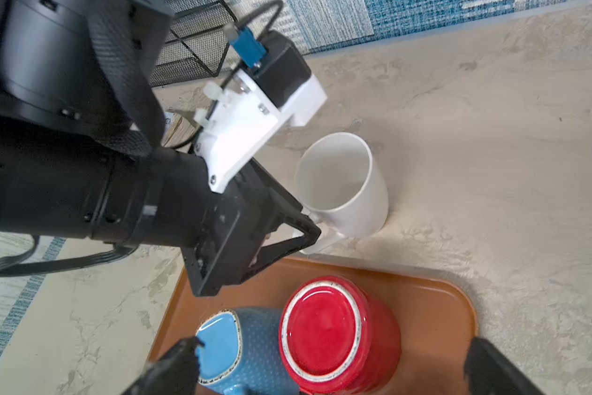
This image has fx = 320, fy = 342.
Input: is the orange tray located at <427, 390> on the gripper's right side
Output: Yes.
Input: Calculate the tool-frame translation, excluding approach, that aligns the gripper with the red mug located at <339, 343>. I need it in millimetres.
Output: Aligning the claw with the red mug located at <339, 343> in the gripper frame takes 7 mm to the right and 124 mm down.
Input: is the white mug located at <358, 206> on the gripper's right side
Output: Yes.
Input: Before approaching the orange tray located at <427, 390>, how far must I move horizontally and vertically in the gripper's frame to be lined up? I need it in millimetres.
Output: In the tool frame, pointing the fingers straight at the orange tray located at <427, 390> calls for a shift of 85 mm to the right and 189 mm down.
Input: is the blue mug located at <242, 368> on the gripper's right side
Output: No.
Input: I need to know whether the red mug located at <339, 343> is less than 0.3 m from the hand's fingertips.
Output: Yes.
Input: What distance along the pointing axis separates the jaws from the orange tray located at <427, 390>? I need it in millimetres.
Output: Still 106 mm.
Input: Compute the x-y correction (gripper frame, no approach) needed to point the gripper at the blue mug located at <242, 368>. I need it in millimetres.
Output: To center the blue mug located at <242, 368> on the tool axis, the gripper moves 69 mm to the left and 149 mm down.
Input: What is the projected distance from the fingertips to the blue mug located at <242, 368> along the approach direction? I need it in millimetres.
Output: The blue mug located at <242, 368> is 99 mm ahead.
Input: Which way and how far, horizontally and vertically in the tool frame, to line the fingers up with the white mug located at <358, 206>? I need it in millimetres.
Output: To center the white mug located at <358, 206> on the tool axis, the gripper moves 28 mm to the right and 69 mm down.
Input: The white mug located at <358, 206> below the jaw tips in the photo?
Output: No.
